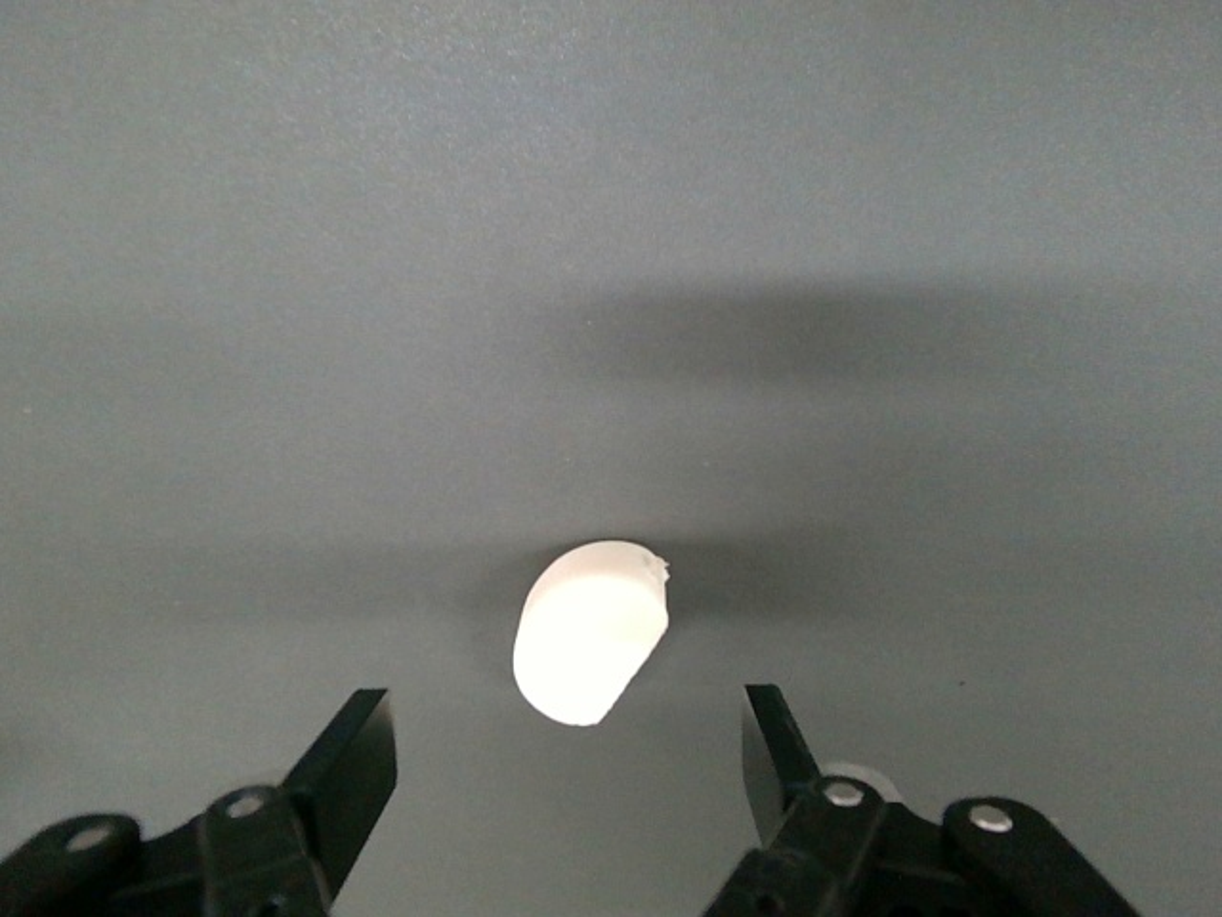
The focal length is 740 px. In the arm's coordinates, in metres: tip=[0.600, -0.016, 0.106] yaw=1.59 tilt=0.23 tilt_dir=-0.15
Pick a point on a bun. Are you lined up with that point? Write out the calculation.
Bun: at (592, 631)
Where the gripper would land: (597, 559)
Gap right in the picture ≈ -0.001 m
Gap up in the picture ≈ -0.019 m
Picture right, in the arm's axes = (cos(yaw), sin(yaw)) = (cos(1.59), sin(1.59)) = (-0.019, 1.000)
Picture up, in the arm's axes = (-sin(yaw), cos(yaw)) = (-1.000, -0.019)
Move = gap right × picture right + gap up × picture up = -0.001 × (-0.019, 1.000) + (-0.019) × (-1.000, -0.019) = (0.019, -0.001) m
Target = tip + move = (0.600, -0.016) + (0.019, -0.001) = (0.619, -0.017) m
Distance to move = √(0.019² + (-0.001)²) = 0.019 m
Lined up (within 0.02 m)? 0.019 < 0.02, so yes
